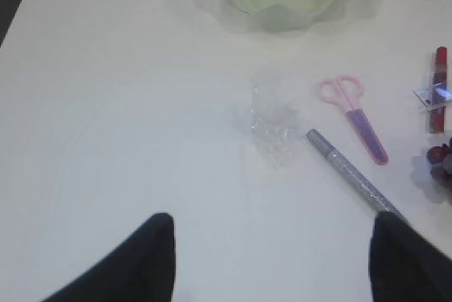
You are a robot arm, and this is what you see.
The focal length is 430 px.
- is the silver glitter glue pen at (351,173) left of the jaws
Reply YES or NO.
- NO.
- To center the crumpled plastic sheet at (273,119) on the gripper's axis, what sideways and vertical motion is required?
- 0.5 cm to the right, 8.3 cm down.
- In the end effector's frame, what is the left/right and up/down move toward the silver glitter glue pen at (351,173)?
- 7.8 cm to the right, 11.1 cm down.
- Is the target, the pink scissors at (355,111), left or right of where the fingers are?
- Right.
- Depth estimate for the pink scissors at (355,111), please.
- Roughly 46.0 cm.
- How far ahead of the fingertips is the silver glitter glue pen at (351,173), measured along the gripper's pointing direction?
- Roughly 26.0 cm.
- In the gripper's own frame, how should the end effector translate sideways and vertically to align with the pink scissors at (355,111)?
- 9.3 cm to the right, 7.5 cm down.
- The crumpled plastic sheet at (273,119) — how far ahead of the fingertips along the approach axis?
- Roughly 33.0 cm.
